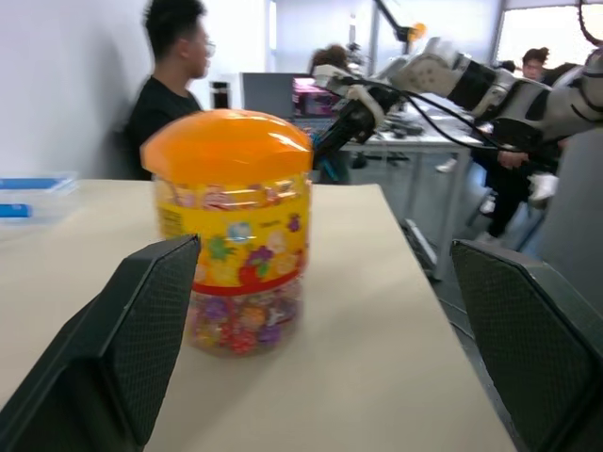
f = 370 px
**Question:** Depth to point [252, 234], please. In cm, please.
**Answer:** 30.4 cm

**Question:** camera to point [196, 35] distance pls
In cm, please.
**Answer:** 111.6 cm

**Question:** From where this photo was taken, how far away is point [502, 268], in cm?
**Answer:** 7.7 cm

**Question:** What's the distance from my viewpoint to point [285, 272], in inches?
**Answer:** 13.1 in

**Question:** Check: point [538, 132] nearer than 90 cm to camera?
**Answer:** yep

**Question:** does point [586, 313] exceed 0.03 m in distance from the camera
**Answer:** yep

